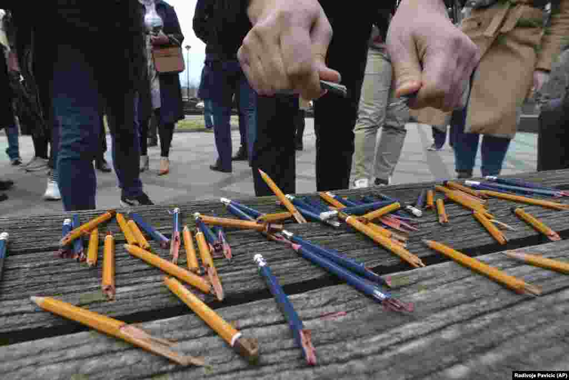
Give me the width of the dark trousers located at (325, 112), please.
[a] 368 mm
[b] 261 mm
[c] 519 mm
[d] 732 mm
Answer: a
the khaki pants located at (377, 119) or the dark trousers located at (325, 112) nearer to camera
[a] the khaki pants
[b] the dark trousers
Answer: b
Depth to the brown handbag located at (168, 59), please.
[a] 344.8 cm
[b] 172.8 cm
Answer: a
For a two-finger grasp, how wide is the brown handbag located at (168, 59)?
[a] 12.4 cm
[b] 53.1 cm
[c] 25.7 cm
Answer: c
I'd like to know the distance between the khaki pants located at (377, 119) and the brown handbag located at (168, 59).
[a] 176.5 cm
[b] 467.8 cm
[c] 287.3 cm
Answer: a
